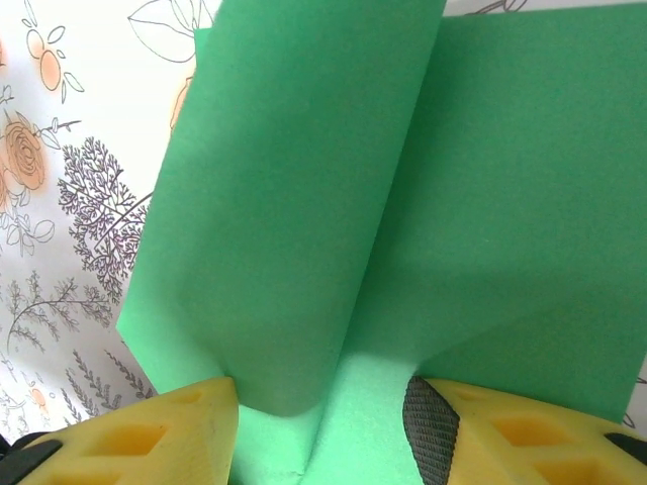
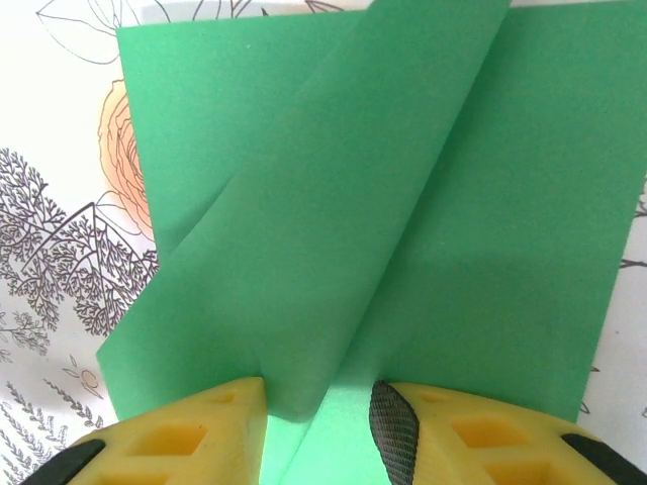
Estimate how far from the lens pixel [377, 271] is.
76 mm.
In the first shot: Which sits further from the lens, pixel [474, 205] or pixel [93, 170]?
Pixel [93, 170].
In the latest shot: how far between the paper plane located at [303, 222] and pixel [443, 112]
32 mm.
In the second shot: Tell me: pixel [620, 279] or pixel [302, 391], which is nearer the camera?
Pixel [620, 279].
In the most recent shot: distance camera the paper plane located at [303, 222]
76 mm.
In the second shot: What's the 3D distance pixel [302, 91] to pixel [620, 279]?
62 mm.
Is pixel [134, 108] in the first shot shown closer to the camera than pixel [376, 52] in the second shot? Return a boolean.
False
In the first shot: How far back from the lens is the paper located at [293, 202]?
75 mm.
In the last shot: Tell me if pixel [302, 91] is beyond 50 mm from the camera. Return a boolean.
True
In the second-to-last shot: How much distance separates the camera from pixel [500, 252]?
73 mm.
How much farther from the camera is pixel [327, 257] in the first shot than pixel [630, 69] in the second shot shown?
22 mm.
